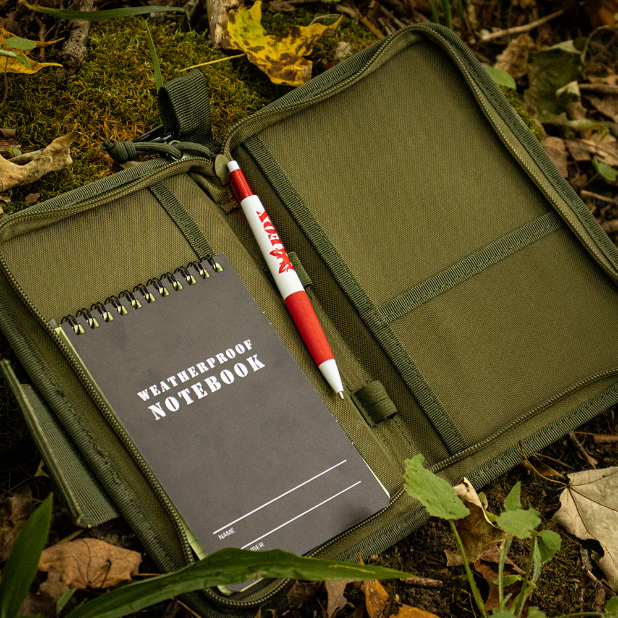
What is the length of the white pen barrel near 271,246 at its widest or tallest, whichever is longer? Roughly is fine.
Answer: 2in.
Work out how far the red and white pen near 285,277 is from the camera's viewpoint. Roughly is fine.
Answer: 18in.
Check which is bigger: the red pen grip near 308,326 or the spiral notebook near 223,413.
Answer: The spiral notebook.
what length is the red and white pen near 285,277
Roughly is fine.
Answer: 5in.
